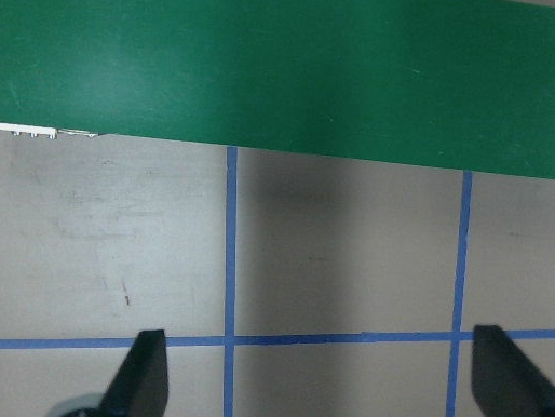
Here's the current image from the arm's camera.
Query: how to center the jaws on the green conveyor belt at pixel (94, 38)? left or right, up or down, how much
A: left 16.0 cm, then up 12.9 cm
B: left 16.0 cm, then down 12.9 cm
C: right 16.0 cm, then down 12.9 cm
D: right 16.0 cm, then up 12.9 cm
Result: A
Query: Along the approach direction, how far is the green conveyor belt at pixel (94, 38) past the fingertips?
A: 13.5 cm
B: 25.9 cm
Result: B
